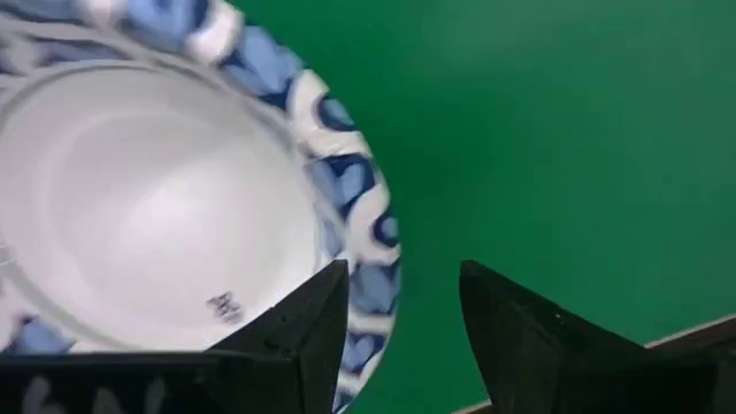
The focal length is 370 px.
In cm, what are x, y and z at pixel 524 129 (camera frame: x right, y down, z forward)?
(6.3, -3.3, 15.2)

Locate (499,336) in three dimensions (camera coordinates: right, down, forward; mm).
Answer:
(28, 27, 80)

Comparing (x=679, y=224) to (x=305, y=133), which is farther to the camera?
(x=679, y=224)

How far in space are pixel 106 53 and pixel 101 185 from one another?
5.9 centimetres

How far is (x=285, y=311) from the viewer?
72 mm

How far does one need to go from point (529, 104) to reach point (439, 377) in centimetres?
15.5

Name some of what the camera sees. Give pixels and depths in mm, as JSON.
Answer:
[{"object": "patterned bowl", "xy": [173, 207], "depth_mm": 156}]

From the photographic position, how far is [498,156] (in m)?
0.157

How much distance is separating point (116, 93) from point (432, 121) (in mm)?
117

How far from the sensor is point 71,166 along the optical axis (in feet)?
0.484

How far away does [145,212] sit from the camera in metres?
0.157

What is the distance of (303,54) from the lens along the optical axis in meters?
0.140

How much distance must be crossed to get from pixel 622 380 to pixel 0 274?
0.219 metres

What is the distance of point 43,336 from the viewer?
0.538 feet

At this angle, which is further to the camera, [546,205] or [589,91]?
[546,205]

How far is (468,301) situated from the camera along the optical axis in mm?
97

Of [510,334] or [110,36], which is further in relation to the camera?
[110,36]

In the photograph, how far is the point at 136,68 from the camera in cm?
12.3
